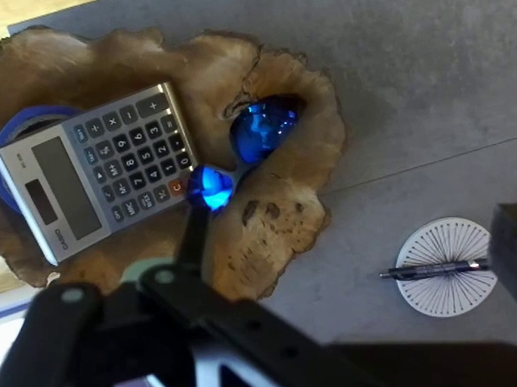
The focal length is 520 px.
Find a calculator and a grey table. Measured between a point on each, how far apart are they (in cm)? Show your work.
Calculator: pixel (131, 172), depth ≈ 42.9 cm
Grey table: pixel (475, 31), depth ≈ 46.5 cm
Difference in the image plane ≈ 32.7 cm
Depth difference = 46.5 − 42.9 = 3.6 cm
Distance = √(difference in the image plane² + depth difference²) = √(32.7² + 3.6²) = 32.9 cm
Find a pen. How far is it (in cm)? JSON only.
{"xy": [418, 272], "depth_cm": 50.2}
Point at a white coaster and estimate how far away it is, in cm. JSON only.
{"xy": [444, 302], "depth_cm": 51.2}
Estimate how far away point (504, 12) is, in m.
0.462
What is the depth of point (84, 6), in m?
0.438
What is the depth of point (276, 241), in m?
0.460
